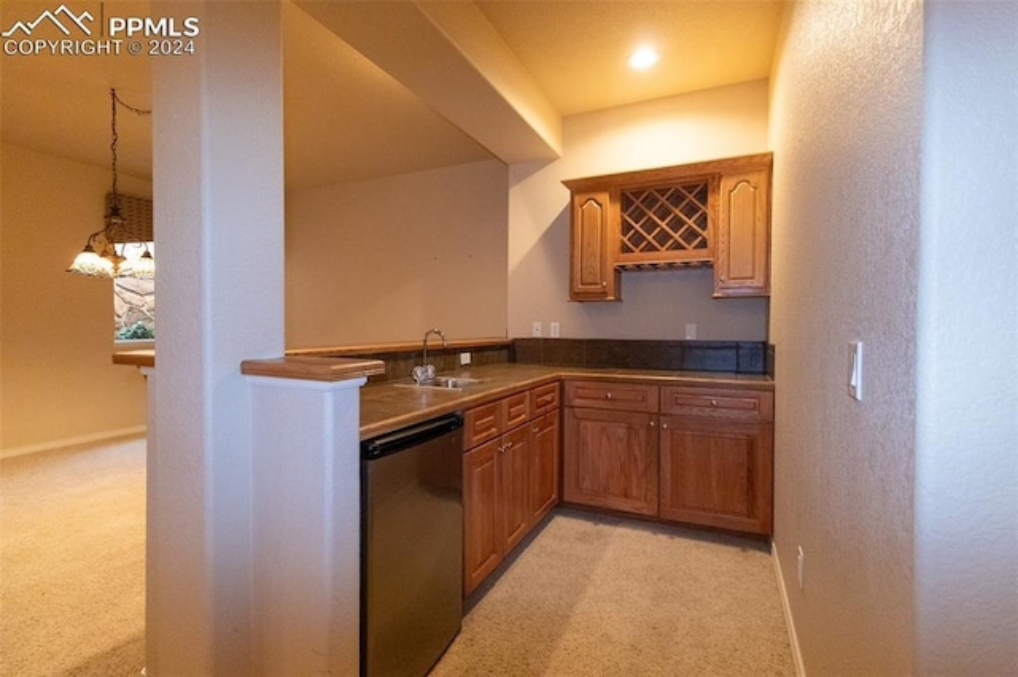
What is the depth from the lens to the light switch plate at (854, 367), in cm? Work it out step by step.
Edge pixels: (856, 341), (855, 400)
Real size across the line of sight: about 12.4 cm
Apparent size = sqrt((856 - 855)^2 + (400 - 341)^2) = 59 px
Focal length: about 460 px
Distance from the camera = focal length * real size / apparent size = 460 * 12.4 / 59 = 96.7 cm
